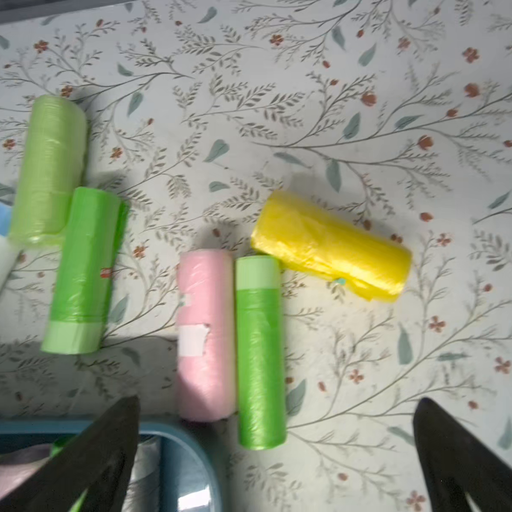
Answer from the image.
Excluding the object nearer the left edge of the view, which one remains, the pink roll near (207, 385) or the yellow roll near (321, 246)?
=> the yellow roll
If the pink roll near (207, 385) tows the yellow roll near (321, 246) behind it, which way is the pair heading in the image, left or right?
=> left
